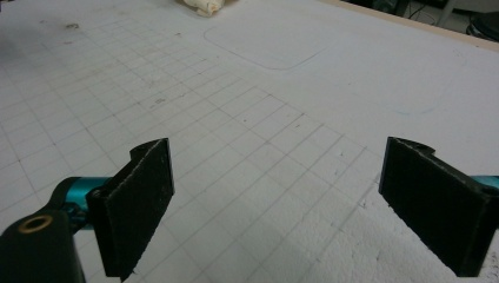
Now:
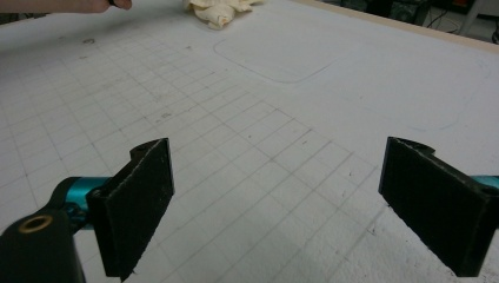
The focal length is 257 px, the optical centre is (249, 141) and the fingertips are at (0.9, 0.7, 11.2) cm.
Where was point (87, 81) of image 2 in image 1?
[75, 67]
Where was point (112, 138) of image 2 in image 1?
[106, 123]
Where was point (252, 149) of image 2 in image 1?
[248, 132]
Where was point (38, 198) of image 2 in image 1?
[34, 182]
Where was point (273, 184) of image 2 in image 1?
[270, 165]
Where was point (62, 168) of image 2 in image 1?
[57, 152]
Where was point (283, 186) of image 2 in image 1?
[279, 167]
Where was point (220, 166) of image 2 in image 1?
[218, 149]
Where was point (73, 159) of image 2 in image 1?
[67, 144]
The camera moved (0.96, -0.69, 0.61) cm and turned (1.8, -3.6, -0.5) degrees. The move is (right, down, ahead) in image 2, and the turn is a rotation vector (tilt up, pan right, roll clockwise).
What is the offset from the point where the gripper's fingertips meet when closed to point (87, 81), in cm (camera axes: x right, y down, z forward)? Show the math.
Same point in image 1: (75, 67)
Lens distortion: small, but the point shifts too little to triangulate reliably
Estimated depth ~ 28.5 cm
Right of the camera = (x - centre x) * depth / focal length = (87 - 249) * 28.5 / 257 = -18.0 cm
Down from the camera = (y - centre y) * depth / focal length = (81 - 141) * 28.5 / 257 = -6.7 cm
Offset = (right, down, depth) - fingertips = (-18.0, -6.7, 28.5) - (0.9, 0.7, 11.2) = (-18.9, -7.4, 17.3) cm
Between the fingers? no
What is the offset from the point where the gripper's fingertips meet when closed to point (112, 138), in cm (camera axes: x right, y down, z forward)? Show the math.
Same point in image 1: (106, 123)
Lens distortion: small
Without the rotation = (106, 123) rotated by (-1.8, 3.6, 0.5) degrees = (127, 130)
Disparity in x = 127 - 112 = 15 px
Pixels from centre = 127 - 249 = -122 px
Depth = (focal length * move right - pixels from centre * move ahead) / disparity = (257 * 0.96 - (-122) * 0.61) / 15 = (246.72 - (-74.42)) / 15 = 321.14 / 15 = 21.4 cm
Right of the camera = (x - centre x) * depth / focal length = (112 - 249) * 21.4 / 257 = -11.4 cm
Down from the camera = (y - centre y) * depth / focal length = (138 - 141) * 21.4 / 257 = -0.2 cm
Offset = (right, down, depth) - fingertips = (-11.4, -0.2, 21.4) - (0.9, 0.7, 11.2) = (-12.3, -0.9, 10.2) cm
Between the fingers? no
